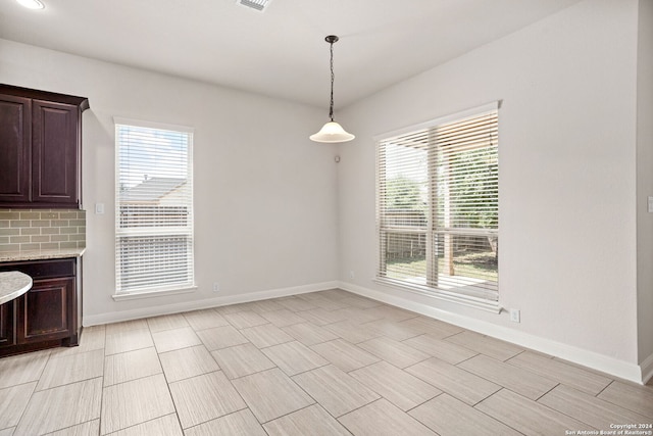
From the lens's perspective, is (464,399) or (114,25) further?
(114,25)

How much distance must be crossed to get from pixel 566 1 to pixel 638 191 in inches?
65.2

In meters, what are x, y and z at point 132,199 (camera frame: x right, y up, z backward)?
(-2.35, 0.22, -4.07)

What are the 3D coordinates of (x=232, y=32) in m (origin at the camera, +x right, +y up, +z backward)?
(-0.91, 1.80, -3.26)

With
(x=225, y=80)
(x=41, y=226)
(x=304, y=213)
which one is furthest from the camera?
(x=304, y=213)

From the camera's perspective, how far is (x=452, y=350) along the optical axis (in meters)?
3.12

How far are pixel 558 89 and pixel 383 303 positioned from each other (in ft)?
10.5

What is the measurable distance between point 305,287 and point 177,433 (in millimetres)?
3521

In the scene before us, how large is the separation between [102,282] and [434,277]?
3.94 metres

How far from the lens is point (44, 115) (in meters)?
3.32

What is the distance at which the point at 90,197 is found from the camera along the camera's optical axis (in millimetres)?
3832

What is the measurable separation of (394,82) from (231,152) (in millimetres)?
2443

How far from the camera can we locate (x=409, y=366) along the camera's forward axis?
2.83 m

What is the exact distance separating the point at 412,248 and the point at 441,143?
1388mm

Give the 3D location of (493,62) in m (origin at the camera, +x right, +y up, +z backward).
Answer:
(1.72, 1.59, -3.46)

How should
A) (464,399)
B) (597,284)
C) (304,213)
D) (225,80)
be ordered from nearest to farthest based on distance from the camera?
(464,399)
(597,284)
(225,80)
(304,213)

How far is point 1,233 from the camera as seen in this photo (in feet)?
11.3

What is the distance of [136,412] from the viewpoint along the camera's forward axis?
2.18m

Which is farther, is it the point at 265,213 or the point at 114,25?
the point at 265,213

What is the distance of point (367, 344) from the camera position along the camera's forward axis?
3299 mm

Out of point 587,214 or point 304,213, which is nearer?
point 587,214

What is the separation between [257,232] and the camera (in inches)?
197

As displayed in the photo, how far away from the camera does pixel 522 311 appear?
3232 millimetres
